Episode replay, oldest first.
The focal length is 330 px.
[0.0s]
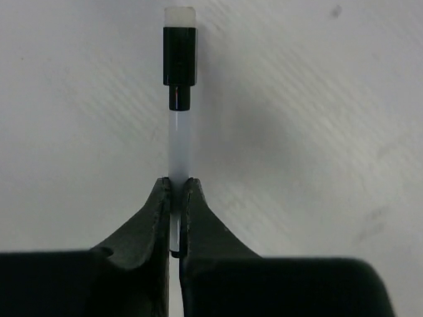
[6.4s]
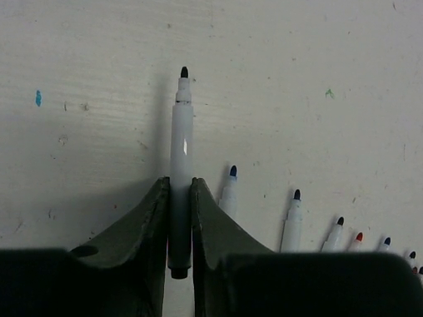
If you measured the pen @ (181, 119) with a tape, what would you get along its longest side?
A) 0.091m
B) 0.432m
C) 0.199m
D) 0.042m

A) 0.091m

